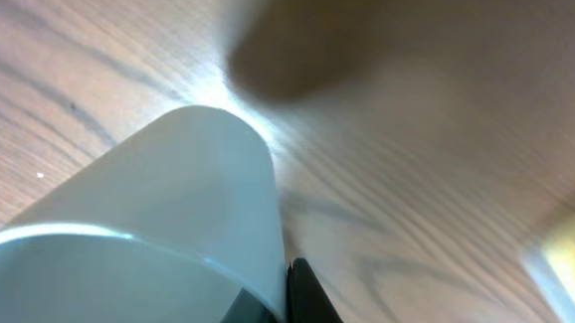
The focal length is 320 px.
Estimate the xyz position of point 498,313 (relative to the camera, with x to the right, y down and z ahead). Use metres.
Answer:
(0.174, 0.125, 0.265)

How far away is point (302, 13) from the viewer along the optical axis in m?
0.180

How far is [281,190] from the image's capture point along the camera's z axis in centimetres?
23.1

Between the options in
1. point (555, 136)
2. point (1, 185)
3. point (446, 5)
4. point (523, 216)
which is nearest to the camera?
point (446, 5)

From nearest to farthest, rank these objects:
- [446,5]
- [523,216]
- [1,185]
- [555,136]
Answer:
[446,5] < [555,136] < [523,216] < [1,185]

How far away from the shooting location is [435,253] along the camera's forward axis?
244 millimetres

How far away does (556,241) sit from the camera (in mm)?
212

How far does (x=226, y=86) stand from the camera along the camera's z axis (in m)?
0.202

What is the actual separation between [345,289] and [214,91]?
7.40 inches

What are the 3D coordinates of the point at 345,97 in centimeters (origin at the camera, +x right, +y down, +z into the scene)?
(3.5, -3.9, 19.9)

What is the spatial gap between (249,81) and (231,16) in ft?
0.125

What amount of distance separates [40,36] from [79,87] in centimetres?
3.6

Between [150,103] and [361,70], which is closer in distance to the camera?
[361,70]

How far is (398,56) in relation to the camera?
186mm

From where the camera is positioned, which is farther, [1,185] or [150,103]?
[1,185]

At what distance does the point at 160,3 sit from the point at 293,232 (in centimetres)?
17.5

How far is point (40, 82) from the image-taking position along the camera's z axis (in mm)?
211

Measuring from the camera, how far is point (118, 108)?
0.703 ft

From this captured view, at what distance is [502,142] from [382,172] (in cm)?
7.5

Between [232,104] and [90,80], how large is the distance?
9.4 cm

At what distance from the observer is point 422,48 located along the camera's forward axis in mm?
183

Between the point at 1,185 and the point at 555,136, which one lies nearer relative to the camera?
the point at 555,136

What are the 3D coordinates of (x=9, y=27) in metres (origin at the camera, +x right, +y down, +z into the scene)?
(-0.172, -0.083, 0.197)
